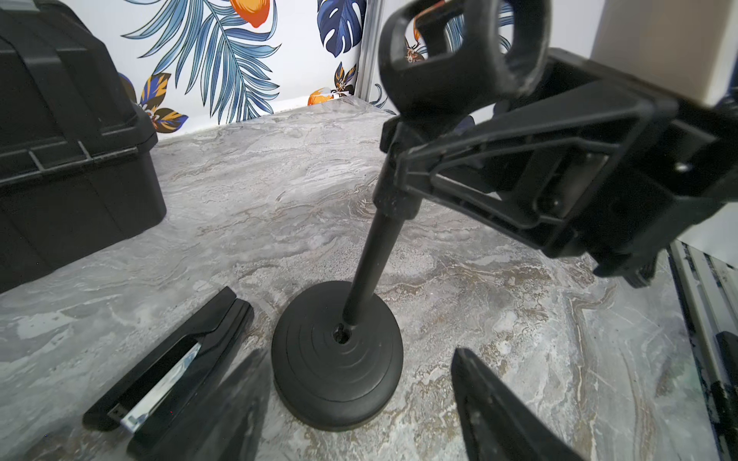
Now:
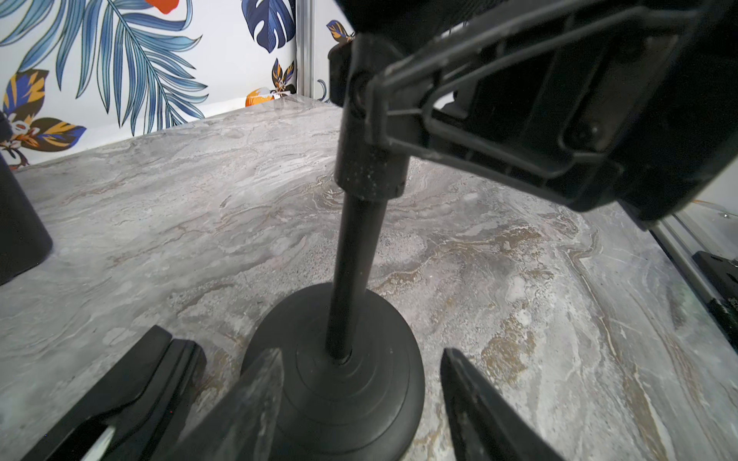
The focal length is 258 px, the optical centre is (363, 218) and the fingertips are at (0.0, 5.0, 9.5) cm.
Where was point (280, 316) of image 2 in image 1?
[306, 298]
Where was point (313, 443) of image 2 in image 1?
[312, 388]
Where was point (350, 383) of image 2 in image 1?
[345, 358]
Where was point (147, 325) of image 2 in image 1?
[219, 283]
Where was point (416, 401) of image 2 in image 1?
[391, 384]
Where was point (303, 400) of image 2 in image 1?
[311, 360]
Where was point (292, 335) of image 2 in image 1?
[312, 315]
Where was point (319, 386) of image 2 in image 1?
[323, 354]
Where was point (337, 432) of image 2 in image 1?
[329, 387]
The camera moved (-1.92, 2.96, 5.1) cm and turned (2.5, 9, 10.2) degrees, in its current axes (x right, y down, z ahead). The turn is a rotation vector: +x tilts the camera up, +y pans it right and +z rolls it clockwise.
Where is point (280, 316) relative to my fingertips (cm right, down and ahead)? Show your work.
In image 1: (306, 298)
Lens distortion: small
Corrected for the turn = (306, 298) rotated by (-2.5, -9, -10.2) degrees = (278, 328)
Disparity in y = 328 − 316 = 12 px
Pixels from centre = 328 − 218 = 110 px
Depth = (focal length × move down − pixels from centre × move ahead) ÷ disparity = (258 × 2.96 − 110 × 5.1) ÷ 12 = (763.68 − 561) ÷ 12 = 202.68 ÷ 12 = 16.9 cm
Right of the camera ≈ -5.5 cm
Down from the camera ≈ 6.0 cm
Offset = (right, down, depth) − fingertips = (-5.5, 6.0, 16.9) − (0.0, 5.0, 9.5) = (-5.5, 1.0, 7.4) cm
Would closing now pinch that exact spot? no
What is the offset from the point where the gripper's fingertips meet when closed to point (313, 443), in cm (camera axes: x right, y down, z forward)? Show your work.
In image 1: (312, 388)
Lens distortion: small, but non-square pixels can throw off triangulation
Depth ≈ 13.0 cm
Right of the camera ≈ -2.5 cm
Down from the camera ≈ 10.6 cm
Offset = (right, down, depth) − fingertips = (-2.5, 10.6, 13.0) − (0.0, 5.0, 9.5) = (-2.5, 5.6, 3.5) cm
Would closing now pinch that exact spot? no
